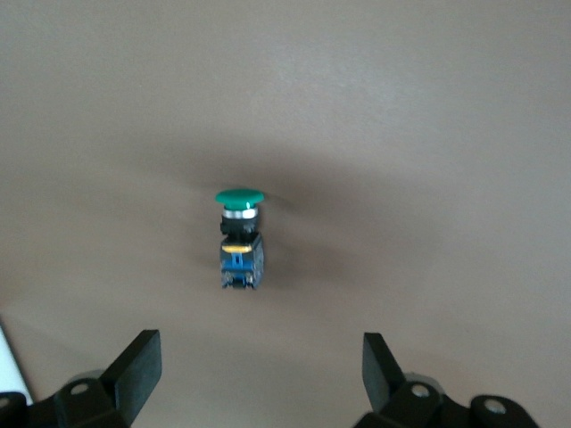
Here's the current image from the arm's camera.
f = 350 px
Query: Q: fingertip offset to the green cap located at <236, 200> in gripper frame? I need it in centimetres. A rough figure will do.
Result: Left 3 centimetres, up 6 centimetres, forward 11 centimetres.
